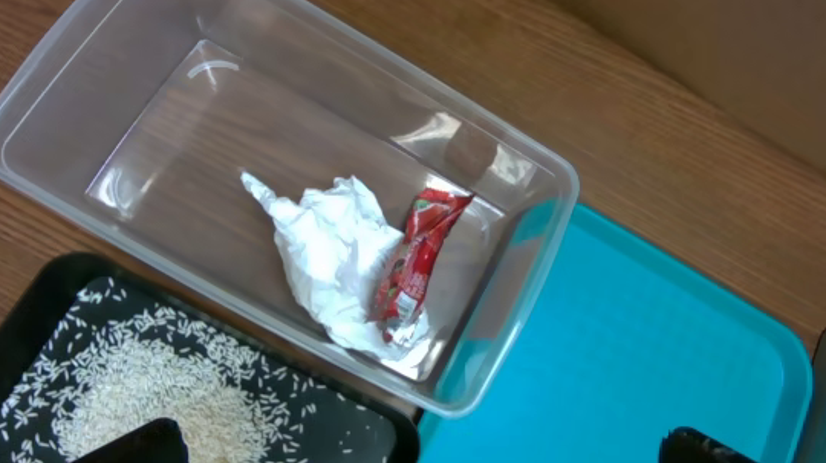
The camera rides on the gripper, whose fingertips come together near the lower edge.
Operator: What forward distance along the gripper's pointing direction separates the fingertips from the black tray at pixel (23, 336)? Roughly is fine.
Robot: Around 0.20 m forward.
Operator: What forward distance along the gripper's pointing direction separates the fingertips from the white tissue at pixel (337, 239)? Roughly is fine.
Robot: Around 0.25 m forward.
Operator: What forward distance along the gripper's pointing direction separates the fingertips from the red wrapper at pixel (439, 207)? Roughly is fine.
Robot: Around 0.30 m forward.
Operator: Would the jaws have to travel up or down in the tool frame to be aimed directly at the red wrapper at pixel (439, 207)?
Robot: Move down.
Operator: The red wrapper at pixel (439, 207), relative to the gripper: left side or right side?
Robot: Right, I think.
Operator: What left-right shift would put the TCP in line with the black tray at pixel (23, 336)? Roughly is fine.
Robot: From here, 0.27 m left.
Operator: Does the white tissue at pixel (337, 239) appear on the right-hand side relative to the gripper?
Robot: No
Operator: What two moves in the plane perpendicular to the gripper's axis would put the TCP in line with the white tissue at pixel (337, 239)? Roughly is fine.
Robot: You'd move 0.06 m left and 0.06 m down.
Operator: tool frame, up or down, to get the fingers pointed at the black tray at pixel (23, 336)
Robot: Go down.
